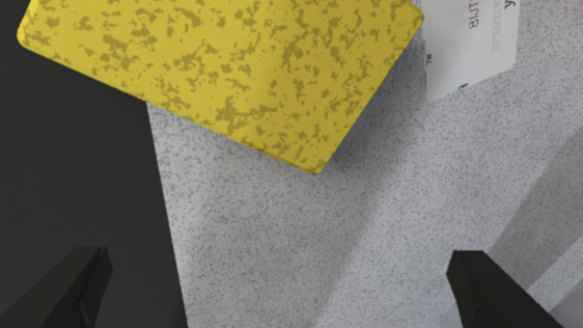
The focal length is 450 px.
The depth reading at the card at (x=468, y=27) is 21 cm.
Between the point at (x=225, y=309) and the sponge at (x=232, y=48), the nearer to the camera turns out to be the sponge at (x=232, y=48).
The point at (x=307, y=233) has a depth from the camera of 24 cm.
